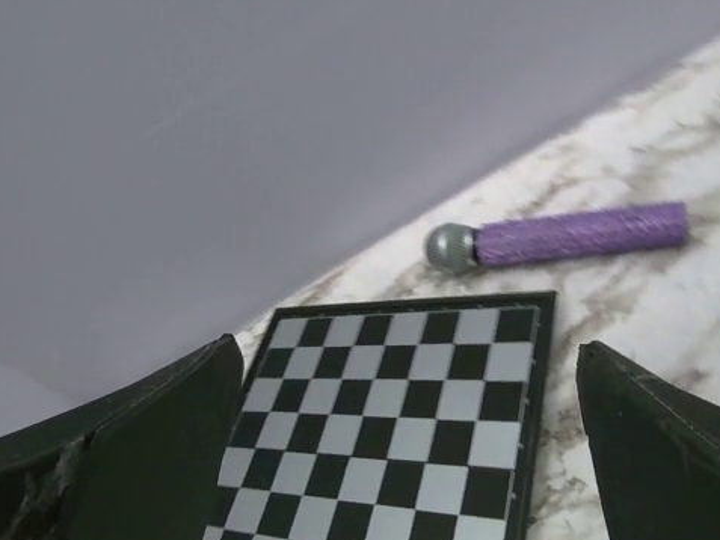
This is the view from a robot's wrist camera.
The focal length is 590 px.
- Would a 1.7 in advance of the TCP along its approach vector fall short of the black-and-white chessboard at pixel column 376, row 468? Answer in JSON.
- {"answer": true}
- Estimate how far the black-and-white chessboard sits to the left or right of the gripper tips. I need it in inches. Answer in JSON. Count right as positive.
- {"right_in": -1.5}
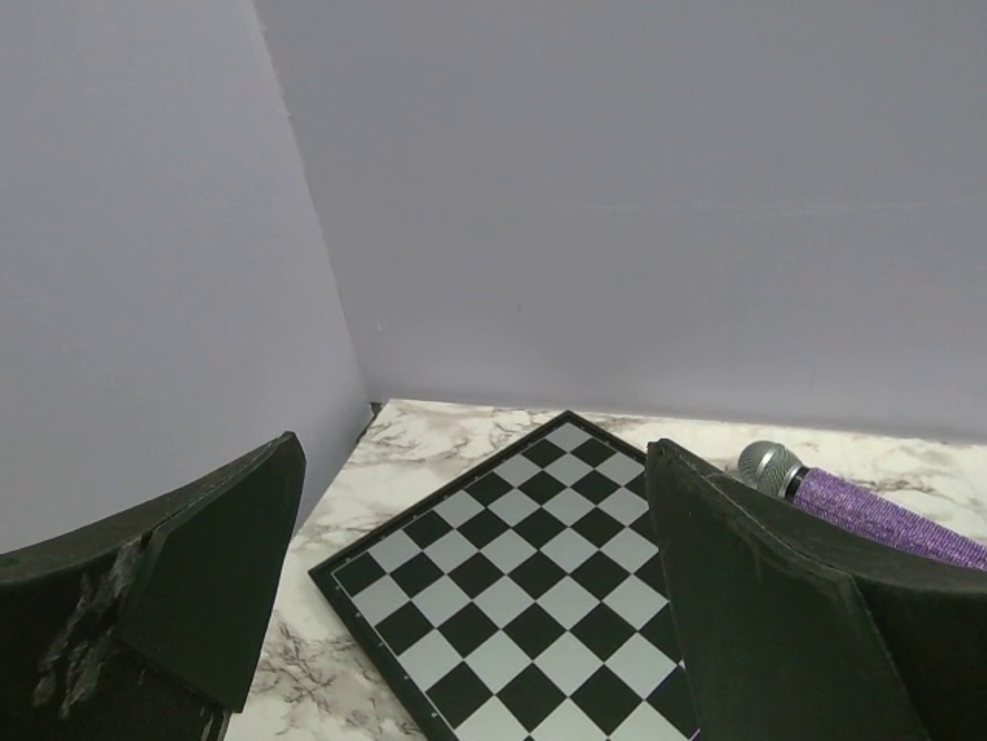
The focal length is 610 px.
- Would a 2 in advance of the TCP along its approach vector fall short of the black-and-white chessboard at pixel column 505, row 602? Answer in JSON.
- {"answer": true}
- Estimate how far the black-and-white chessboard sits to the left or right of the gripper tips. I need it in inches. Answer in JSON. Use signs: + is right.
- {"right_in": 0.5}
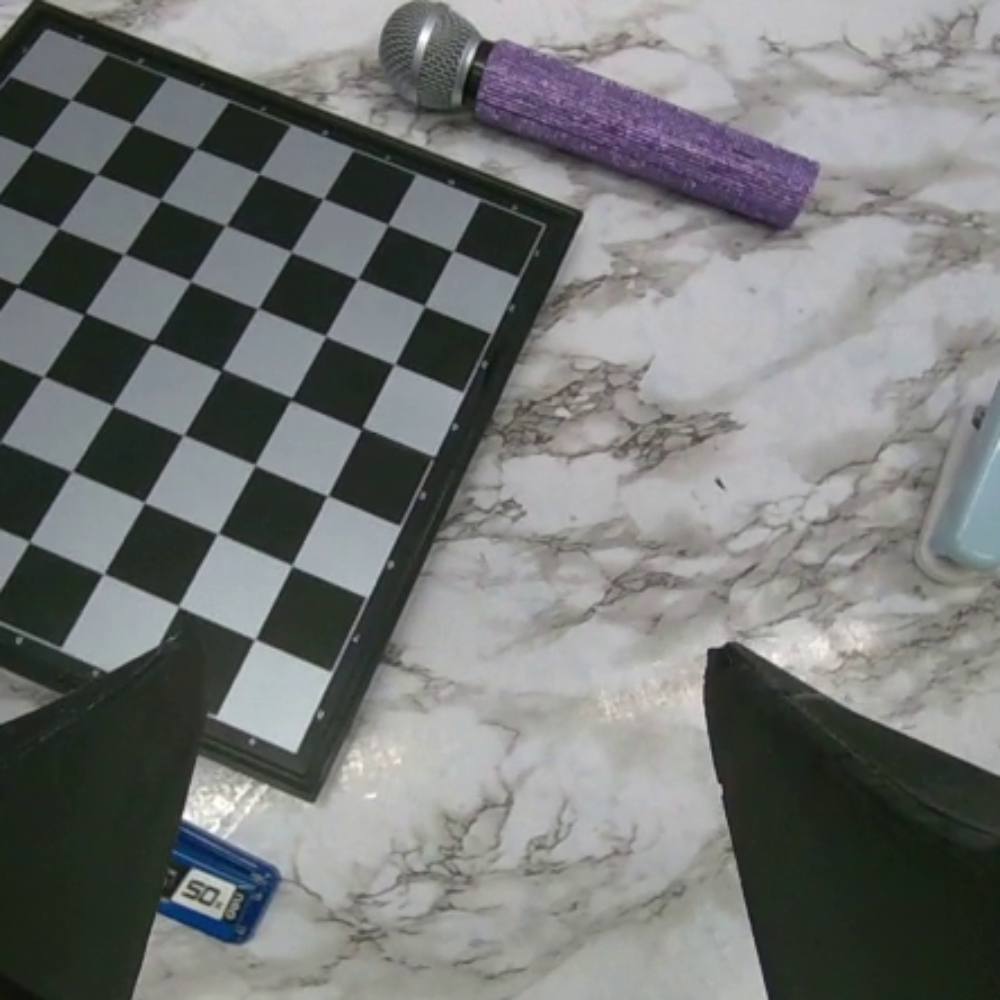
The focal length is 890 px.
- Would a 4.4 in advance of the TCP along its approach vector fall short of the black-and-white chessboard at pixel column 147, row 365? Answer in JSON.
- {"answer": true}
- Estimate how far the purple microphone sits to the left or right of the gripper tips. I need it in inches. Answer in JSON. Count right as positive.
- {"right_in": -0.8}
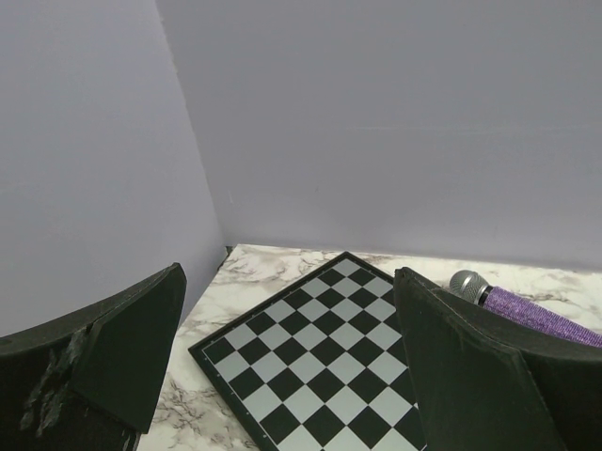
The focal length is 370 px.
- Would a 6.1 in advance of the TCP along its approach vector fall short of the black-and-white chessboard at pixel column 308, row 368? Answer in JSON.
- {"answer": false}
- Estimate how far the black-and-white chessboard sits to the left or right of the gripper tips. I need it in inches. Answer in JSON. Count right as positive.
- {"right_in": 0.5}
